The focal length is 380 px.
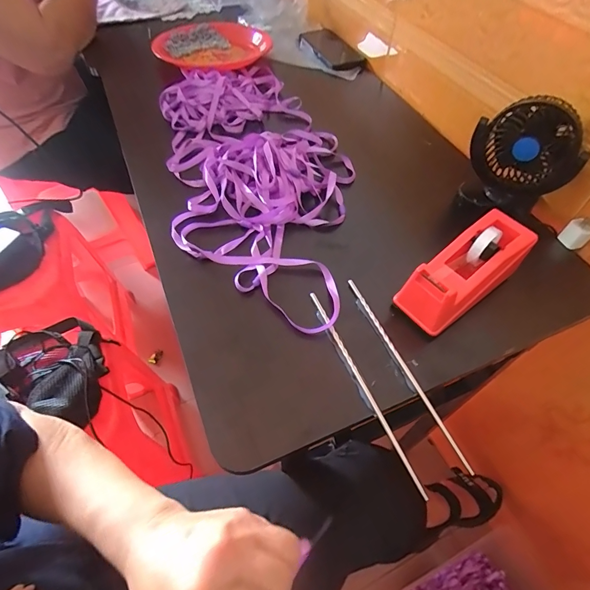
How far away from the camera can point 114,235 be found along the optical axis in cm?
134.2

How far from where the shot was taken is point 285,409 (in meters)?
0.354

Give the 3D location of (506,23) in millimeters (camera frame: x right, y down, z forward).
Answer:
(288, -370, 514)

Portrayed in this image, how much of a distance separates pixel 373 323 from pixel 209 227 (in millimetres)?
246

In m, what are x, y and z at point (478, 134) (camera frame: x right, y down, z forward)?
(0.236, -0.207, 0.487)

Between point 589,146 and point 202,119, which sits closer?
point 589,146

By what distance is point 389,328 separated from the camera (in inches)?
16.12

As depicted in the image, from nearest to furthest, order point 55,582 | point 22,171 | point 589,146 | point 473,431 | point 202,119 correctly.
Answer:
1. point 55,582
2. point 589,146
3. point 202,119
4. point 473,431
5. point 22,171

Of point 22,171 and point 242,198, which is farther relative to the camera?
point 22,171

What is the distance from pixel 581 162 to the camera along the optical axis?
0.442 m

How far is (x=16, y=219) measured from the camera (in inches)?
35.15

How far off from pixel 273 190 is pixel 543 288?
37.7 cm

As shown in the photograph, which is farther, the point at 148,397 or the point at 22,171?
the point at 148,397

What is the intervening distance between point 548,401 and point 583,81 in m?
0.483

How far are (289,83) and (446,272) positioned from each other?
622 mm

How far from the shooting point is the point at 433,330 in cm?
39.1

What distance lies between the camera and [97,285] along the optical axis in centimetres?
131.9

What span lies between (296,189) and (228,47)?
1.722 feet

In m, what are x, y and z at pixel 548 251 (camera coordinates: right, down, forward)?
(0.341, -0.059, 0.508)

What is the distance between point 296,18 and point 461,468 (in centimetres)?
110.2

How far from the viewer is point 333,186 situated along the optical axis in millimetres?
507

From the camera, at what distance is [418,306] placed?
0.390 meters

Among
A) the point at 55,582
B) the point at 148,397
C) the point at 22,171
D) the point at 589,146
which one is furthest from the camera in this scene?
the point at 148,397
